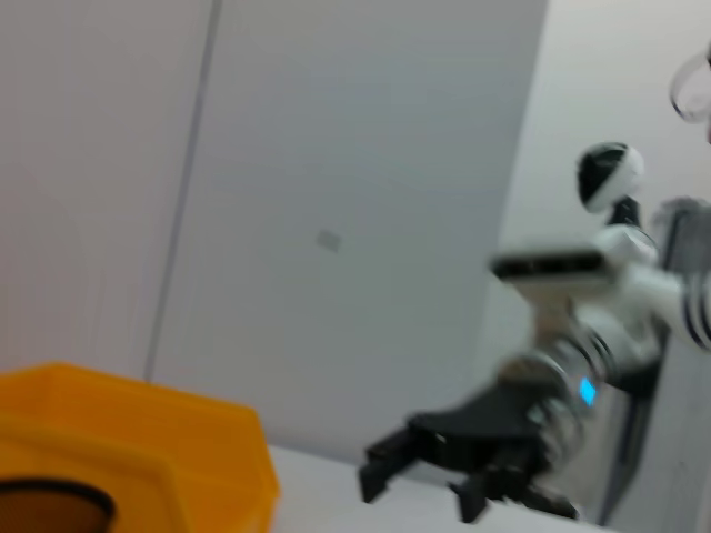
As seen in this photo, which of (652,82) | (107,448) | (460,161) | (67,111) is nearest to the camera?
(107,448)

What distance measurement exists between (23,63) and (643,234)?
5.484 feet

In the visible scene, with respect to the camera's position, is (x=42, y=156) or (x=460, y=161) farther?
(x=460, y=161)

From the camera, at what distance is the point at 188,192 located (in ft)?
2.83

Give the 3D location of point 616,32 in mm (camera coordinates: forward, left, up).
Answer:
(2273, -890, 789)

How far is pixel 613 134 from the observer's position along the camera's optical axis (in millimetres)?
2278

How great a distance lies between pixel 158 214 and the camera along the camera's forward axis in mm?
819

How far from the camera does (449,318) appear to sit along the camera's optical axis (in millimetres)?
817

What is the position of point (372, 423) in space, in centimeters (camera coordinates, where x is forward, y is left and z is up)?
(83.4, -3.0, -19.0)

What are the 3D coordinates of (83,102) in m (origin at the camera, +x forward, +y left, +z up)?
(0.638, 0.247, 0.156)

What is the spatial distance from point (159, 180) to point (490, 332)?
1746 millimetres

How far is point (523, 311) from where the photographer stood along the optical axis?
7.711ft

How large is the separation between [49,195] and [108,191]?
0.305 feet

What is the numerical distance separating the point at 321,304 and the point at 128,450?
0.45m

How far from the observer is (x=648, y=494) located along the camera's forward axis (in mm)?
1854

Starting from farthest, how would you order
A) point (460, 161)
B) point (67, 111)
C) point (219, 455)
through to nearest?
point (460, 161) > point (67, 111) > point (219, 455)

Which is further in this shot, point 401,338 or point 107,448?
point 401,338

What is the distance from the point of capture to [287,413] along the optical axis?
849mm

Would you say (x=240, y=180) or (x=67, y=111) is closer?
(x=67, y=111)

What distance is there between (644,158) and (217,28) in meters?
1.82

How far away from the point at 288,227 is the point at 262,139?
0.11m

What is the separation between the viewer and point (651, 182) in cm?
226.9

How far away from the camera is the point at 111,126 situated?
0.69 metres
